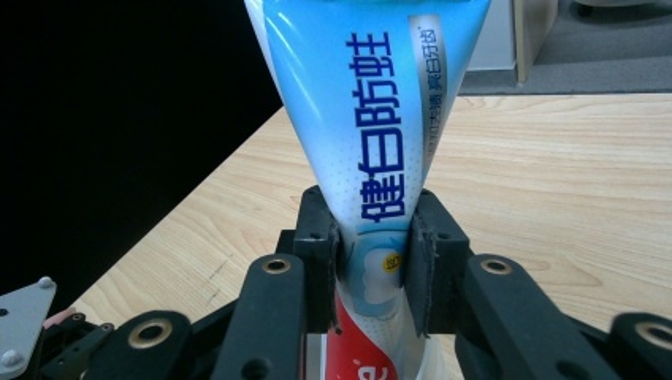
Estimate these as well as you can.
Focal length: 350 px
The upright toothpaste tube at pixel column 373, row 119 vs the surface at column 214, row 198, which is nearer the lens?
the upright toothpaste tube at pixel column 373, row 119
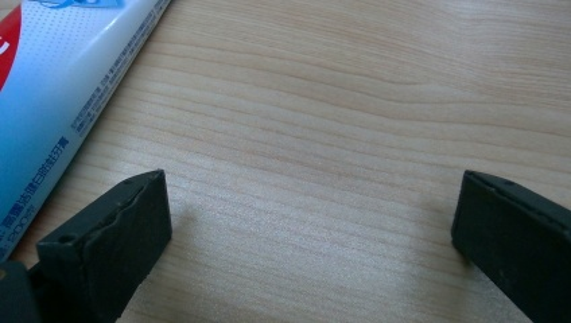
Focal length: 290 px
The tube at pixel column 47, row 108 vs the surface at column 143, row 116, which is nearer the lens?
the tube at pixel column 47, row 108
